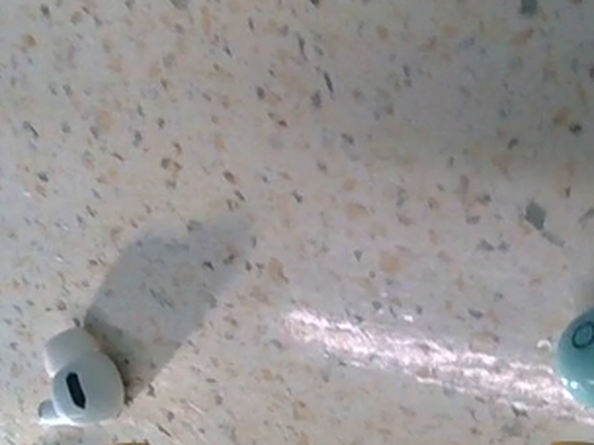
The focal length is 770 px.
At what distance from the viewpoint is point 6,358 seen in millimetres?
203

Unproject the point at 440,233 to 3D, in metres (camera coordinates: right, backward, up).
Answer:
(0.023, -0.122, -0.002)

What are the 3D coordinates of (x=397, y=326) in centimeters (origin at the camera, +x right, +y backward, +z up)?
(1.8, -13.3, -1.8)

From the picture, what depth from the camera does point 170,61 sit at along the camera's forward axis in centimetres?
14.1

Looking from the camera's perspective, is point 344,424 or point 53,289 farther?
point 53,289

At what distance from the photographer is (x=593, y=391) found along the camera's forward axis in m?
0.10

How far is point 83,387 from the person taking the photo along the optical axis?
168mm

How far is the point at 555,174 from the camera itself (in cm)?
10.9

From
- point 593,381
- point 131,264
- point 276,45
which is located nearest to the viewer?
point 593,381

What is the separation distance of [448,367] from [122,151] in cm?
7.7

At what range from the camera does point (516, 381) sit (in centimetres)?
12.3

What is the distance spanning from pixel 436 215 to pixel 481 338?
0.02m

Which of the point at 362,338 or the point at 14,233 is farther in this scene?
the point at 14,233

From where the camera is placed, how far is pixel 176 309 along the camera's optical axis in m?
0.16

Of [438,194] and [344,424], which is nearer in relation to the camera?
[438,194]

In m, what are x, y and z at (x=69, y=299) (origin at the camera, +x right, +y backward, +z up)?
(-0.052, -0.181, -0.018)

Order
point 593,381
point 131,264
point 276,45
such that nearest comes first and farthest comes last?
point 593,381 < point 276,45 < point 131,264

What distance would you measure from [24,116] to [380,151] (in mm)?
86

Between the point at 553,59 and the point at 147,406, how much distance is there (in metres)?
0.12

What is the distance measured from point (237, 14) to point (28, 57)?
0.06 metres

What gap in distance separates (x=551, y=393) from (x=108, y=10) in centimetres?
10.5

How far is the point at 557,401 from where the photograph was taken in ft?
0.40

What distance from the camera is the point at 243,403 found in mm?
160
